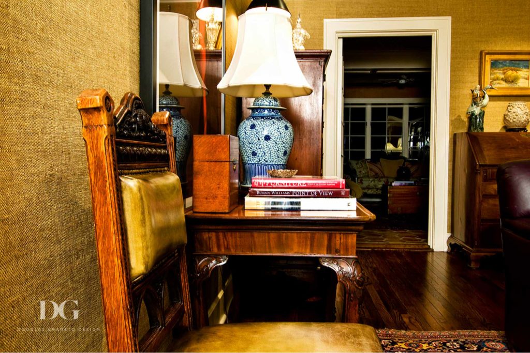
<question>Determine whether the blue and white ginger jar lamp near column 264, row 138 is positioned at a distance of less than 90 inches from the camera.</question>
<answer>yes</answer>
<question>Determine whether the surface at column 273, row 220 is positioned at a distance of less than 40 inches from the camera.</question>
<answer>no</answer>
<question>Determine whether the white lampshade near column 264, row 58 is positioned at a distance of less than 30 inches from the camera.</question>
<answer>no</answer>
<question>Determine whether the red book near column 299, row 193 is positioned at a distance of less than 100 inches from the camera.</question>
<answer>yes</answer>
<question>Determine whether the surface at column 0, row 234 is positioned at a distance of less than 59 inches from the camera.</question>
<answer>yes</answer>
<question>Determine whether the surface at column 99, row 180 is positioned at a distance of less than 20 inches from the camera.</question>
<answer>no</answer>
